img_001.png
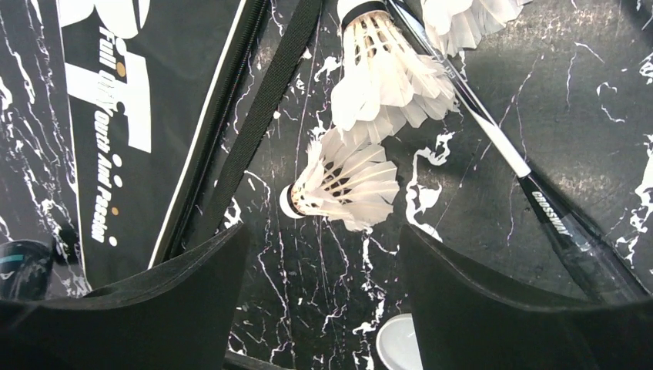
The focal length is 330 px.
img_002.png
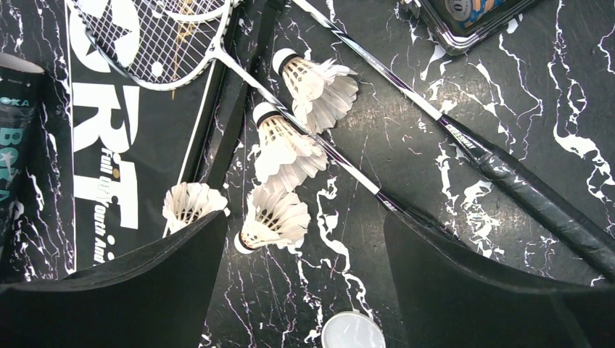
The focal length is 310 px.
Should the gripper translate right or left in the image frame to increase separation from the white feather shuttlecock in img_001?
Left.
